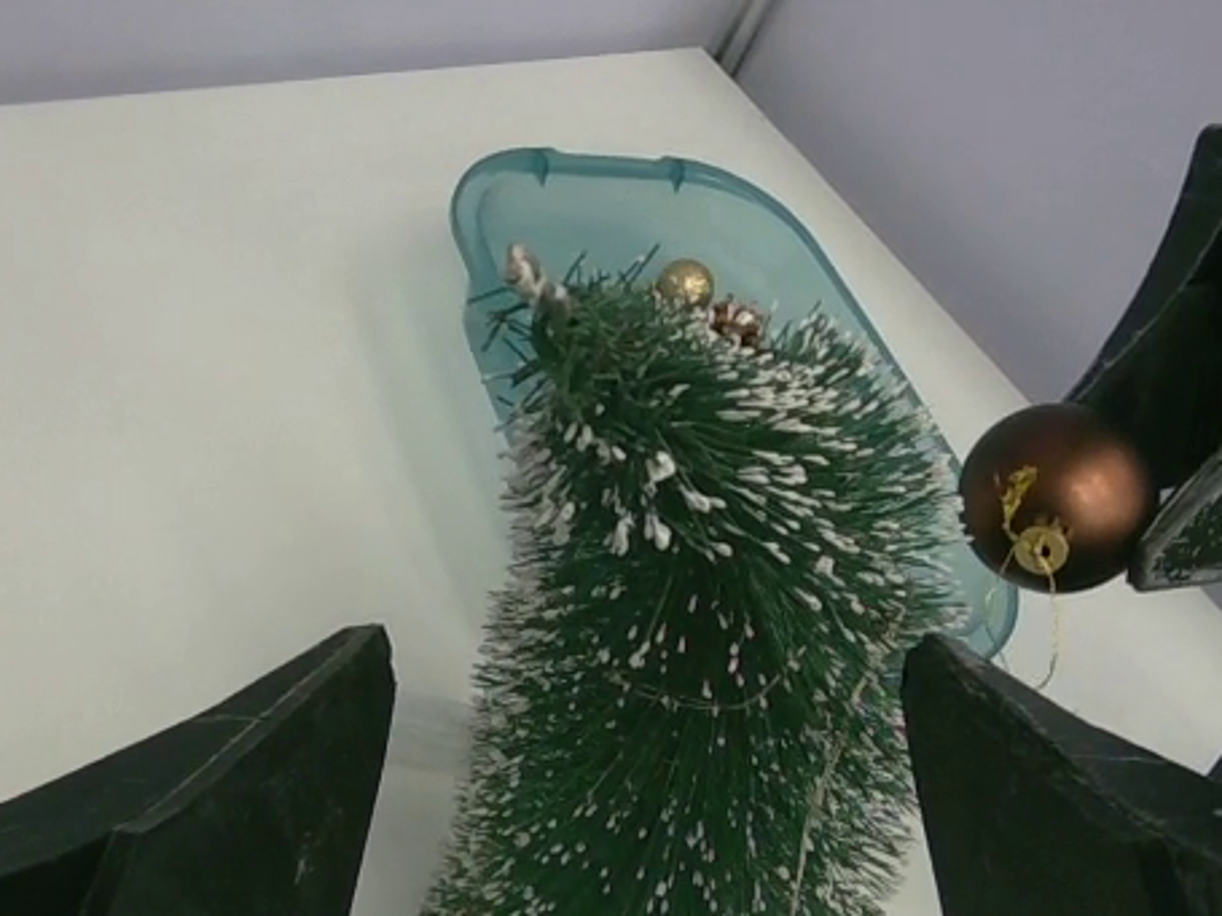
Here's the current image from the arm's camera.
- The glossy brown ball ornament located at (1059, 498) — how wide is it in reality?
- 4.3 centimetres.
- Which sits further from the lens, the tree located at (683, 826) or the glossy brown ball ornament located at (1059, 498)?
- The glossy brown ball ornament.
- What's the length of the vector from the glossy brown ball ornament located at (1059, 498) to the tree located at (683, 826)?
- 12.1 centimetres.
